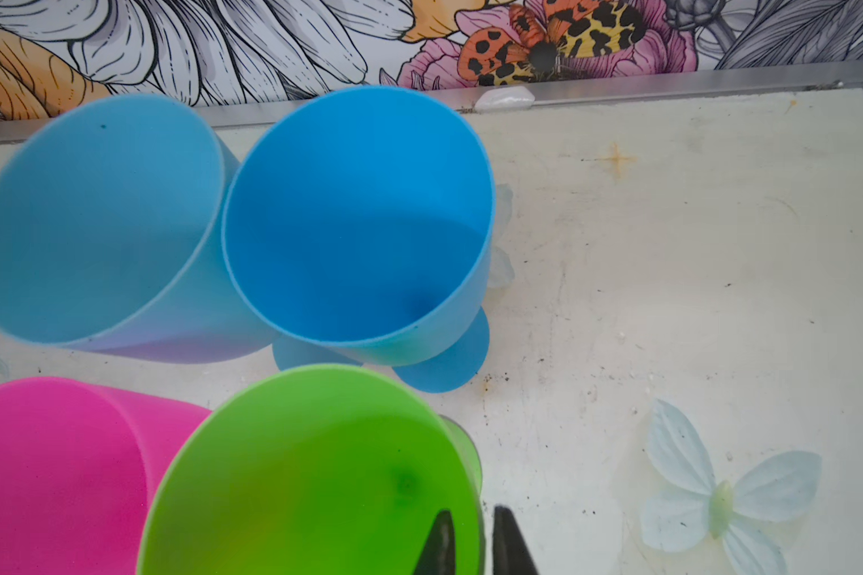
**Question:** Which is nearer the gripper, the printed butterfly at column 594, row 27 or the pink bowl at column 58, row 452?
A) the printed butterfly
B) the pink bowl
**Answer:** B) the pink bowl

